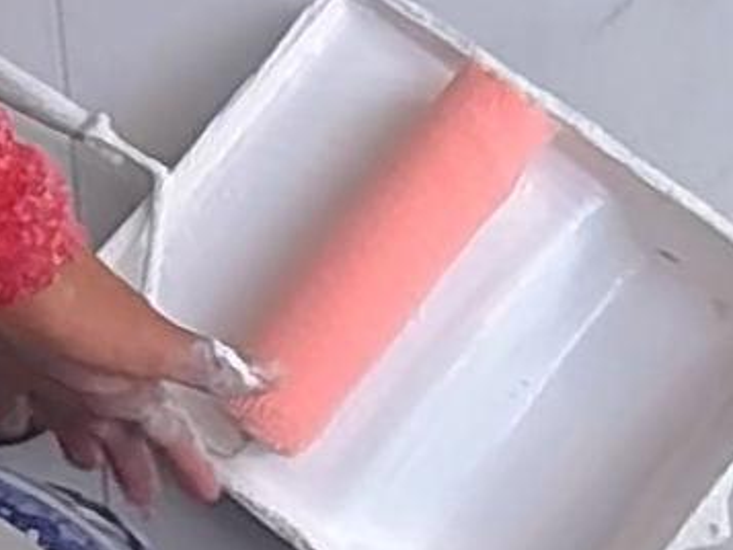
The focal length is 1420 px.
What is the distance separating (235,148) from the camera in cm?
83.0

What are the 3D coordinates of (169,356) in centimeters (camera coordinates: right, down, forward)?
(-7.3, 3.0, 53.1)

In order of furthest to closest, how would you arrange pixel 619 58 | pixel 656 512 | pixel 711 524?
pixel 619 58 > pixel 656 512 > pixel 711 524

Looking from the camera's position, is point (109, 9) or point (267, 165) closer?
point (267, 165)

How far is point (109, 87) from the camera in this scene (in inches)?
37.09

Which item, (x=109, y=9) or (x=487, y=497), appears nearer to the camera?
(x=487, y=497)

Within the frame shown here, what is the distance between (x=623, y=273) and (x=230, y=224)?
0.763ft

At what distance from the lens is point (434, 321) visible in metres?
0.791

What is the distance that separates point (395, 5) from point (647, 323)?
0.239 metres

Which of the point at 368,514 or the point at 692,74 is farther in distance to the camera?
the point at 692,74

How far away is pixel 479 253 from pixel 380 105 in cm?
10.4

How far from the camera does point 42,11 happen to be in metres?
0.955

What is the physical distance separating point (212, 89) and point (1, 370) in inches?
16.12

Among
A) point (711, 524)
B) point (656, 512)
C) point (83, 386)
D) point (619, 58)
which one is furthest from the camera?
point (619, 58)

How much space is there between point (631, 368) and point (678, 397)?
33mm

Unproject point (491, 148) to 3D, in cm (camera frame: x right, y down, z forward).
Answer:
(6.7, -6.8, 75.8)

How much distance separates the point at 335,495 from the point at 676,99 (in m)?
0.331

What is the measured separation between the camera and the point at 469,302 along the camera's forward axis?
799 millimetres

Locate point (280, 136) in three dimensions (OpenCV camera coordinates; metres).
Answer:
(-0.049, -0.080, 0.826)

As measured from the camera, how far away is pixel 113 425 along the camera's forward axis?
59.7cm

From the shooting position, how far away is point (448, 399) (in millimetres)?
804

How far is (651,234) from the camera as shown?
833 millimetres

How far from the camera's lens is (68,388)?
55.5 cm
